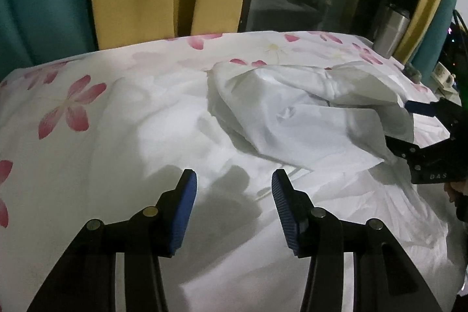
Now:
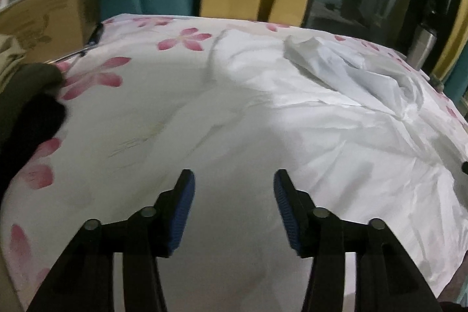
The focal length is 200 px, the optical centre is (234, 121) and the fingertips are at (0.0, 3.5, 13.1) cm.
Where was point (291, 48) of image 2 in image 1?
[219, 97]
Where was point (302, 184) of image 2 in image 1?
out of view
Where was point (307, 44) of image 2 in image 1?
[245, 88]
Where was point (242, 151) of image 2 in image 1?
out of view
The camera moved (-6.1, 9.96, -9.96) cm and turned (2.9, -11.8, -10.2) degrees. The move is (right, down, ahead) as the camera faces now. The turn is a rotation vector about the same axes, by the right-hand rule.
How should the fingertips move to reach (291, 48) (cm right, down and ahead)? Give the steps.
Same point in image 1: (219, 97)
Lens distortion: too large to triangulate
Depth by eye ≈ 29.7 cm
Right of the camera ≈ 9.2 cm
Down from the camera ≈ -11.9 cm
Offset = (right, down, depth) - fingertips = (9.2, -11.9, 29.7) - (0.0, 3.5, 13.1) = (9.2, -15.4, 16.6) cm
Between the fingers? no
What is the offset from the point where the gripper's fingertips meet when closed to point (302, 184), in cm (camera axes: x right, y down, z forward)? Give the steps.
Same point in image 1: out of view, so can't triangulate
Depth by eye ≈ 14.4 cm
Right of the camera ≈ 5.4 cm
Down from the camera ≈ 4.8 cm
Offset = (right, down, depth) - fingertips = (5.4, 4.8, 14.4) - (0.0, 3.5, 13.1) = (5.4, 1.3, 1.3) cm
Between the fingers? no
